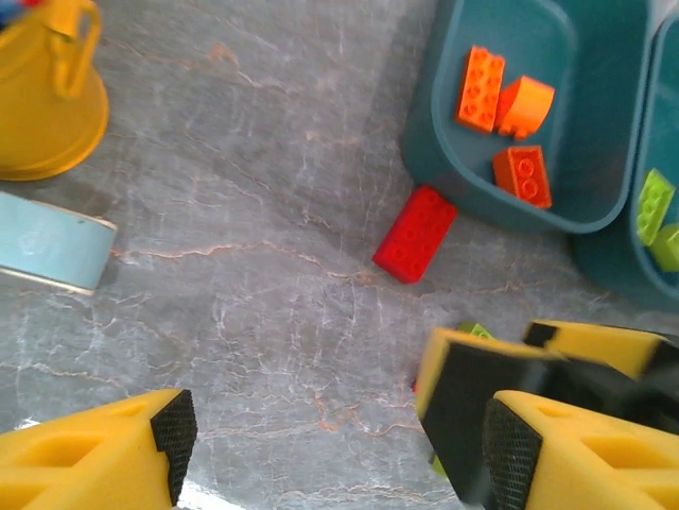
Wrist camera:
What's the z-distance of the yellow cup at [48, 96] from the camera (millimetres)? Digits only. 178
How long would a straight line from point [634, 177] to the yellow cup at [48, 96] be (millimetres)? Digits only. 360
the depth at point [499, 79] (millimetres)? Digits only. 333
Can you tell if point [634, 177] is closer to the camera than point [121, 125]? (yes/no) No.
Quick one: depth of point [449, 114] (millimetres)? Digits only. 328
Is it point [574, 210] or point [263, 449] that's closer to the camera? point [263, 449]
